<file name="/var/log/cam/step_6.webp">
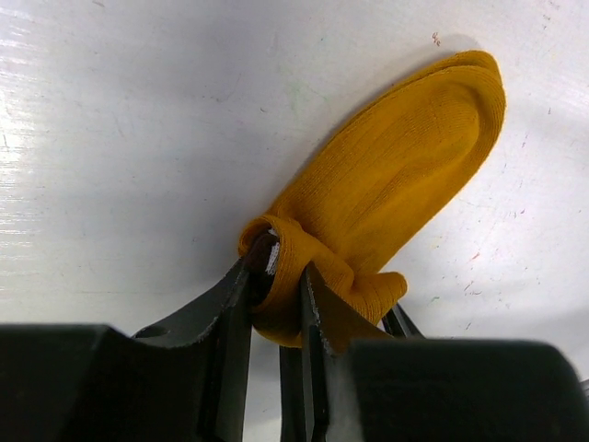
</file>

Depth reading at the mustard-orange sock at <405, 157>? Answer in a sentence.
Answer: The z-distance from the camera to the mustard-orange sock at <405, 157> is 15.7 centimeters.
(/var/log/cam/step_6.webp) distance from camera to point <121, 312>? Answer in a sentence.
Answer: From where the picture was taken, point <121, 312> is about 14.5 centimeters away.
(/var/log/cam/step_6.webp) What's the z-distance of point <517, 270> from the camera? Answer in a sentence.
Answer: Looking through the camera, point <517, 270> is about 27.1 centimeters away.
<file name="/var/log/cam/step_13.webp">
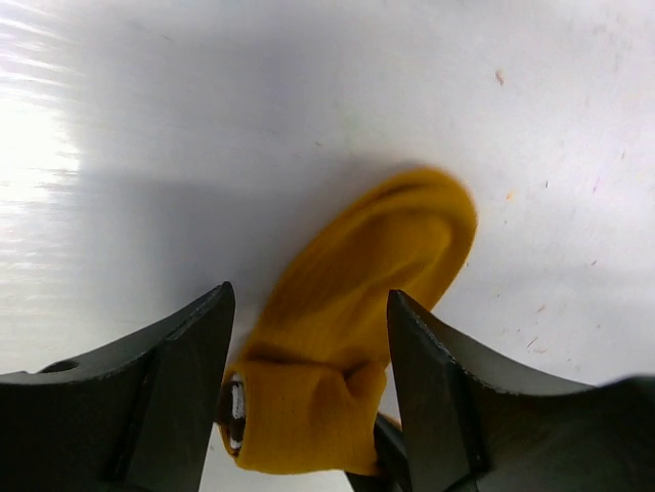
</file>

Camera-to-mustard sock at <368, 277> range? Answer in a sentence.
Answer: From the viewpoint of this photo, the mustard sock at <368, 277> is 16.7 centimeters away.
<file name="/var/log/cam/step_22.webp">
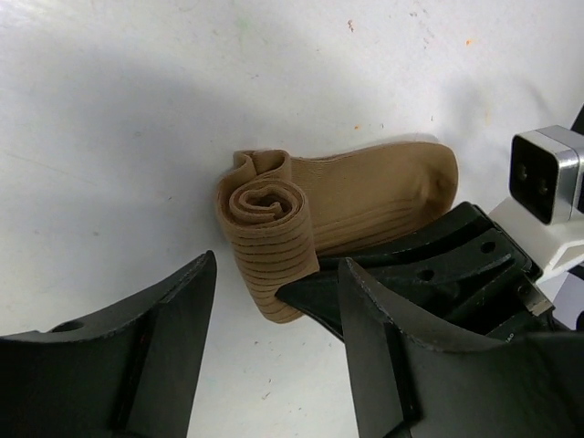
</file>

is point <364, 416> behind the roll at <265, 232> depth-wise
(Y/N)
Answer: N
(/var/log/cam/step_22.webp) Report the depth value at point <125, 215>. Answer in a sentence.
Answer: The camera is separated from point <125, 215> by 16.3 centimeters.
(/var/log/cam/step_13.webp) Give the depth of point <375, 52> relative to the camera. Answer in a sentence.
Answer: Point <375, 52> has a depth from the camera of 13.2 centimeters.
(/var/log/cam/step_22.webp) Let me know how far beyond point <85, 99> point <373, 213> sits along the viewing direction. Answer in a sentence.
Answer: The difference in camera distance, point <373, 213> minus point <85, 99>, is 10.9 centimeters.
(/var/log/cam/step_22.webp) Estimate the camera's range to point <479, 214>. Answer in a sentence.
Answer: From where the picture was taken, point <479, 214> is about 19.8 centimeters away.
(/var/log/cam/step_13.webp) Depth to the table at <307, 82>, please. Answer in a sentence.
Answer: From where the picture was taken, the table at <307, 82> is about 12.9 centimeters away.
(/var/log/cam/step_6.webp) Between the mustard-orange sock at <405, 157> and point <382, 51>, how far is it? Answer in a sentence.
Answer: The mustard-orange sock at <405, 157> lies at a distance from point <382, 51> of about 4.5 centimeters.
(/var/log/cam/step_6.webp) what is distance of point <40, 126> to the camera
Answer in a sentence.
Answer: Seen from the camera, point <40, 126> lies at a depth of 10.2 centimeters.
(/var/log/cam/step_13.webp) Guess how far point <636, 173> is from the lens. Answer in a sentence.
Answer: Measured from the camera, point <636, 173> is 21.2 centimeters away.
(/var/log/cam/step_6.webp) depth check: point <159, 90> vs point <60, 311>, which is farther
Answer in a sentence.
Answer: As for point <159, 90> and point <60, 311>, the farther away is point <60, 311>.
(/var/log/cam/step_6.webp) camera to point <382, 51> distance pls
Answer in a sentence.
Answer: The z-distance from the camera to point <382, 51> is 13.5 centimeters.
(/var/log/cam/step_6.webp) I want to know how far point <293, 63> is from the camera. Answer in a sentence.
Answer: Point <293, 63> lies at roughly 12.3 centimeters from the camera.
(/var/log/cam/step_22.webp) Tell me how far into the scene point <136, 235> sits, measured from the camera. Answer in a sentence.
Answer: Point <136, 235> is at a depth of 16.9 centimeters.
